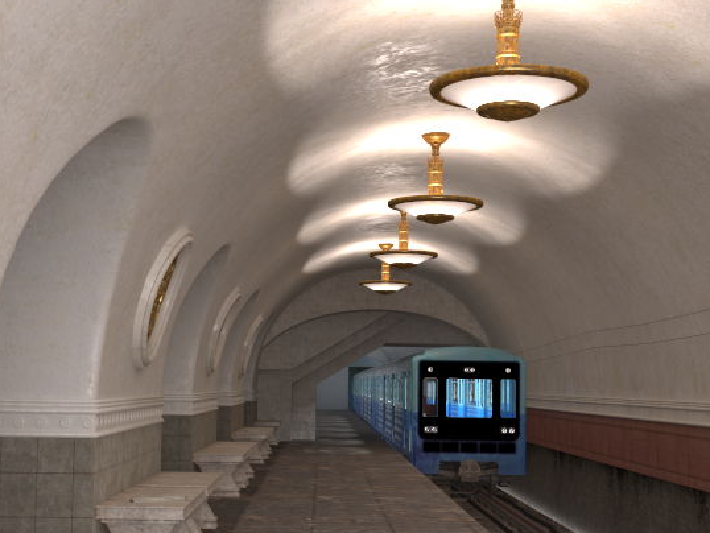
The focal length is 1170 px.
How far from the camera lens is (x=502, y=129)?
11954mm

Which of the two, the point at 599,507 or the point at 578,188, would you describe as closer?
the point at 578,188

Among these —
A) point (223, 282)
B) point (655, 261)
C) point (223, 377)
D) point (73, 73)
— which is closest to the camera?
point (73, 73)

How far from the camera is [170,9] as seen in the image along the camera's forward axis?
569 cm

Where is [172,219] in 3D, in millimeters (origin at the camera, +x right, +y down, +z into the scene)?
(-1411, -361, 8992)

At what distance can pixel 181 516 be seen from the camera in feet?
26.1

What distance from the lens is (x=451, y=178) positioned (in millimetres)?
14932

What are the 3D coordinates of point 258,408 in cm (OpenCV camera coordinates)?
(-233, 341, 2798)

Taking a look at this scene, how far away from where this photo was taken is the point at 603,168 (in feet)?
38.7

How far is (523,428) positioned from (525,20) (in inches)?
574

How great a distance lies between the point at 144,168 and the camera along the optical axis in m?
7.37

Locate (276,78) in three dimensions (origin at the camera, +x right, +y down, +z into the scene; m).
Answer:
(-0.56, -1.33, 8.29)

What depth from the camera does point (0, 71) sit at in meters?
4.38

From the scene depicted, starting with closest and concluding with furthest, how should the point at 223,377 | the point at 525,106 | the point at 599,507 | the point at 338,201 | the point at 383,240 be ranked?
1. the point at 525,106
2. the point at 338,201
3. the point at 599,507
4. the point at 223,377
5. the point at 383,240

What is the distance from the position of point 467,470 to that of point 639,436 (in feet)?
23.9

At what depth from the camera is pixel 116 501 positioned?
821 centimetres

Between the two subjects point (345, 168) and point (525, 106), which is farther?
point (345, 168)

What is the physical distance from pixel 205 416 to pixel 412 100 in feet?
20.7

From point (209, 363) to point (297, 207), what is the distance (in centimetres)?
245

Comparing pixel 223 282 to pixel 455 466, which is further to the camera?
pixel 455 466

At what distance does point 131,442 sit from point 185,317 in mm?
4499

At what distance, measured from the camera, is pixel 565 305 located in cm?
1777

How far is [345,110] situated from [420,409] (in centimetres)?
1241
